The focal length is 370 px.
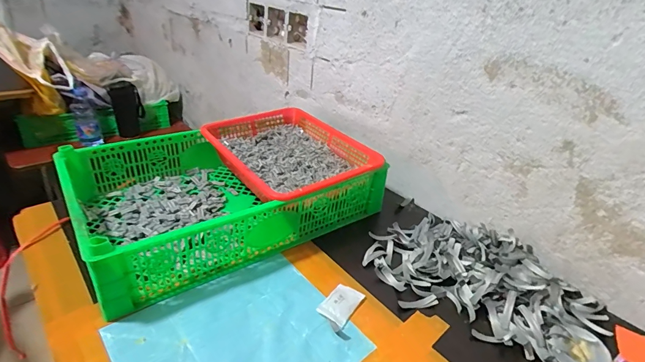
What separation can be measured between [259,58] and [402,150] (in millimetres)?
506

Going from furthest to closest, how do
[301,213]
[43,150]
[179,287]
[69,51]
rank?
[69,51]
[43,150]
[301,213]
[179,287]

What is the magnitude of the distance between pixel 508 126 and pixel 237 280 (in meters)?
0.47

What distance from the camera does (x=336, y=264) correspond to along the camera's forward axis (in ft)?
1.85

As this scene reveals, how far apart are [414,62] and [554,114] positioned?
24.5cm

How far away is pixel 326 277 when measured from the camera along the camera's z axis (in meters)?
0.53

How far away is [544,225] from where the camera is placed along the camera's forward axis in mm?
560

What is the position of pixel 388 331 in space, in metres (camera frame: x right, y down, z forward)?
(0.083, 0.191, 0.461)

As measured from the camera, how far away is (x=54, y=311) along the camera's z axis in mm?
436

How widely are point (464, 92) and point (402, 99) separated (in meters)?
0.13

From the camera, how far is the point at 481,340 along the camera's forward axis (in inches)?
18.26

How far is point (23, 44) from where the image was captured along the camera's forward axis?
1.22 metres

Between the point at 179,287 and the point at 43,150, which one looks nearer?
the point at 179,287

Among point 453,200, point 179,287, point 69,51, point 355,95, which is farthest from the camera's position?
point 69,51

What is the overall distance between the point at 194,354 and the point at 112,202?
324 millimetres

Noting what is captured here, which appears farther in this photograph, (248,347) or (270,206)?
(270,206)

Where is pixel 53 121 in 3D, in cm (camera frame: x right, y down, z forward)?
(-85.1, -18.9, 115.5)

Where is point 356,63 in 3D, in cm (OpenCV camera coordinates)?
(7.0, -24.3, 75.6)

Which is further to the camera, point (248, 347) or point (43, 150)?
point (43, 150)

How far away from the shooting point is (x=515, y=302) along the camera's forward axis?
1.603 ft

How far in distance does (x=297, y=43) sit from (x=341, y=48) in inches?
7.29

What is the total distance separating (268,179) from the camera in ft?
2.20

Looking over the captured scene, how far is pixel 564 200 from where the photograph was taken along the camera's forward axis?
0.53 meters
